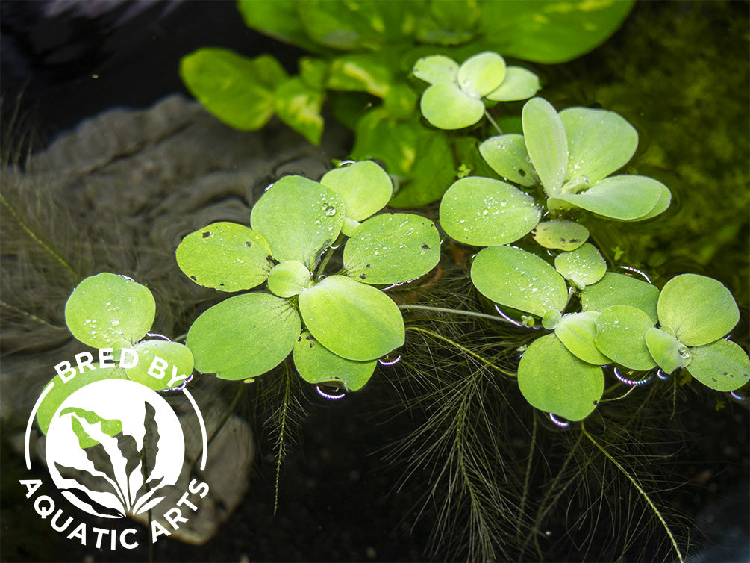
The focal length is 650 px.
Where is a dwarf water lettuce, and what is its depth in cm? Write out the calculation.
Position in the image: (304, 283)
Opposite edges: (189, 346), (417, 216)
Span in the image = √((417 - 189)² + (346 - 216)²) = 262 px
True span ≈ 6.1 cm
Distance from the camera = focal length · true span / span in the image = 650 · 6.1 / 262 = 15.1 cm
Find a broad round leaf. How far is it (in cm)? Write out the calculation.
Position in the image: (614, 196)
Opposite edges: (547, 202), (660, 193)
Span in the image = √((660 - 547)² + (202 - 193)²) = 113 px
True span ≈ 2.8 cm
Distance from the camera = focal length · true span / span in the image = 650 · 2.8 / 113 = 16.1 cm
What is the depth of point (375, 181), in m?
0.164
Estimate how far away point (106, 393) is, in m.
0.145
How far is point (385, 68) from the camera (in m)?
0.207
